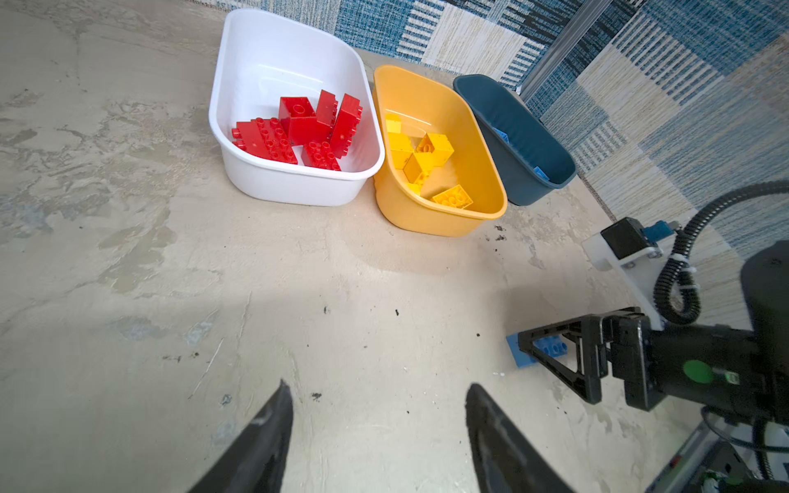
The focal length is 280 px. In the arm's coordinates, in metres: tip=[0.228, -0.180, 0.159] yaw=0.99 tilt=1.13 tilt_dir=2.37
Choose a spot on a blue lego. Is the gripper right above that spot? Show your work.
Blue lego: pixel (554, 348)
Going straight down, the gripper lands at: (301, 427)
Offset right in the image ≈ 0.246 m
Offset up in the image ≈ 0.066 m
Image right, in the arm's axes = (cos(yaw), sin(yaw)) = (cos(0.99), sin(0.99)) = (0.549, 0.836)
Image up, in the arm's axes = (-sin(yaw), cos(yaw)) = (-0.836, 0.549)
Move = offset right × image right + offset up × image up = 0.246 × (0.549, 0.836) + 0.066 × (-0.836, 0.549) = (0.080, 0.242) m
Goal = tip + move = (0.228, -0.180) + (0.080, 0.242) = (0.308, 0.062) m
Length of the move = √(0.080² + 0.242²) = 0.255 m
Lined up (within 0.02 m)? 0.255 ≥ 0.02, so no
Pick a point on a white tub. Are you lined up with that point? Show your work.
White tub: pixel (280, 58)
Going straight down, the gripper lands at: (301, 427)
Offset right in the image ≈ -0.094 m
Offset up in the image ≈ 0.398 m
Image right, in the arm's axes = (cos(yaw), sin(yaw)) = (cos(0.99), sin(0.99)) = (0.549, 0.836)
Image up, in the arm's axes = (-sin(yaw), cos(yaw)) = (-0.836, 0.549)
Move = offset right × image right + offset up × image up = -0.094 × (0.549, 0.836) + 0.398 × (-0.836, 0.549) = (-0.384, 0.140) m
Goal = tip + move = (0.228, -0.180) + (-0.384, 0.140) = (-0.156, -0.040) m
Length of the move = √((-0.384)² + 0.140²) = 0.409 m
Lined up (within 0.02 m)? 0.409 ≥ 0.02, so no
